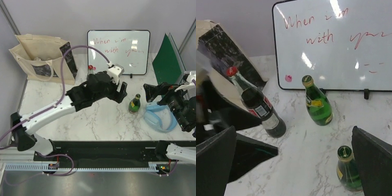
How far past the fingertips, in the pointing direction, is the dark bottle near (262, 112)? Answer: roughly 10.3in
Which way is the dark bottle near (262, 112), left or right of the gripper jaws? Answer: left
